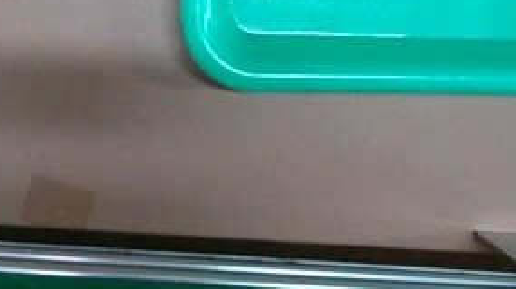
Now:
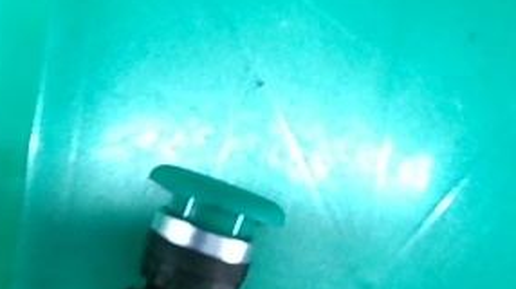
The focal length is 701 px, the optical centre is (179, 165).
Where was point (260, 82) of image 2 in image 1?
out of view
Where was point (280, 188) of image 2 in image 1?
out of view
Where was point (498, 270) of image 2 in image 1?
out of view
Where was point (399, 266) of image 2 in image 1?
out of view
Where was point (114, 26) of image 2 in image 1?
out of view
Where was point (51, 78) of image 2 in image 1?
out of view
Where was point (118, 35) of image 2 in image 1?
out of view
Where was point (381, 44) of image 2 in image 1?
out of view
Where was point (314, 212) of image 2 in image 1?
out of view
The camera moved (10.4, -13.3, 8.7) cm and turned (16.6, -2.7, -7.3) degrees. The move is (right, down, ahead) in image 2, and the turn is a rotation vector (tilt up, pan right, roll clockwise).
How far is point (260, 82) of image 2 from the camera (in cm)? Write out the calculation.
In image 1: out of view, so can't triangulate
Depth ≈ 21.5 cm
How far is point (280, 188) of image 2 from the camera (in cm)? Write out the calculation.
In image 1: out of view, so can't triangulate
Depth ≈ 21.4 cm
